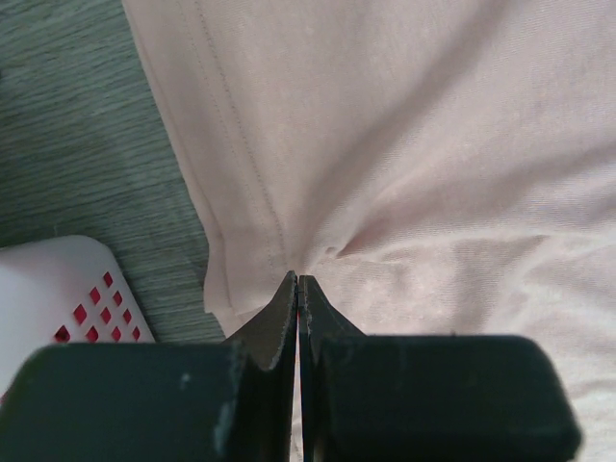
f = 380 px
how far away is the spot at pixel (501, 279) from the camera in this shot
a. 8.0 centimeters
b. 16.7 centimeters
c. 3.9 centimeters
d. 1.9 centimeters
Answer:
b.
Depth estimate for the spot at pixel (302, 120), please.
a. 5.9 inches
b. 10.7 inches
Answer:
a.
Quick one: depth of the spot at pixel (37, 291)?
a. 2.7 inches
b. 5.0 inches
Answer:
b.
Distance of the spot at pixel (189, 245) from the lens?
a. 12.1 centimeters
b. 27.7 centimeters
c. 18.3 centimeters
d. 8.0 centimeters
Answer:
c.
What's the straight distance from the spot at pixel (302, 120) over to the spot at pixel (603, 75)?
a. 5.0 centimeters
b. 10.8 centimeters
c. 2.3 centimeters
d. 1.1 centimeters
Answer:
b.
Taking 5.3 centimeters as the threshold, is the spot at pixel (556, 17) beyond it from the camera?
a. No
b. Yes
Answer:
b.
